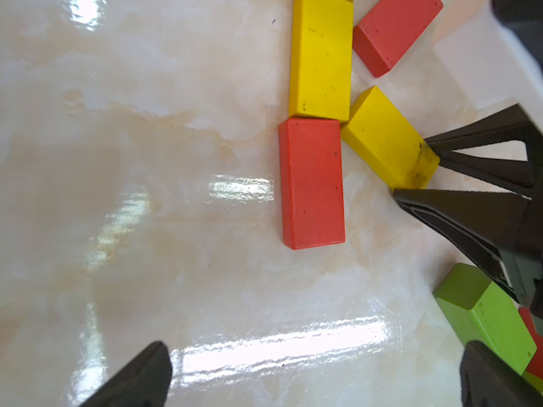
how far pixel (x=345, y=369) from pixel (x=90, y=5)
(Unit: centimetres)
Roughly 20.5 cm.
I want to know how far pixel (x=415, y=188) is from the camera. (Unit: centimetres)
Roughly 15.5 cm.
Checking: how far is pixel (x=393, y=81) from my camera right now? (Unit: centimetres)
Roughly 17.5 cm.
Guess how far pixel (x=188, y=234) is from the lens. (Unit: centimetres)
Roughly 15.0 cm.
quick check: pixel (x=345, y=369) or pixel (x=90, y=5) closer to cam?
Pixel (x=90, y=5).
